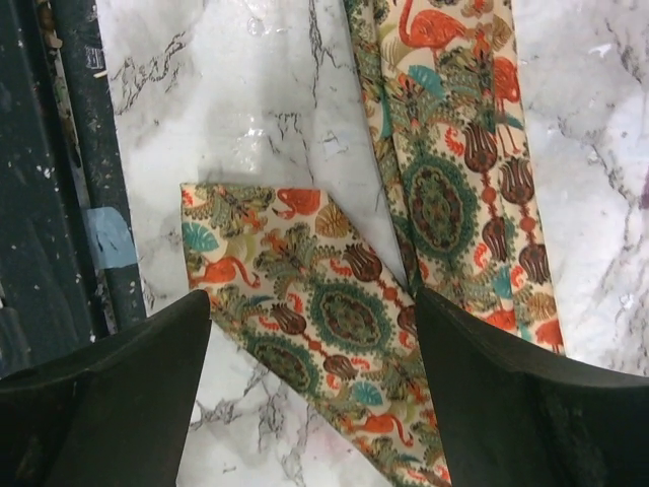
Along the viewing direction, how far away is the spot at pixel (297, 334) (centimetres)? ~17.6 cm
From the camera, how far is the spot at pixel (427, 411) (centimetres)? ~17.8 cm
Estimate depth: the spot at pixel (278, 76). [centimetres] ~14.3 cm
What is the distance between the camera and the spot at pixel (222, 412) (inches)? ~8.6 in
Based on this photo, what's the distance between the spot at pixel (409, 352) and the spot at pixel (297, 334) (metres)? ~0.049 m
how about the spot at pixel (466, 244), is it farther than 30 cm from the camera no
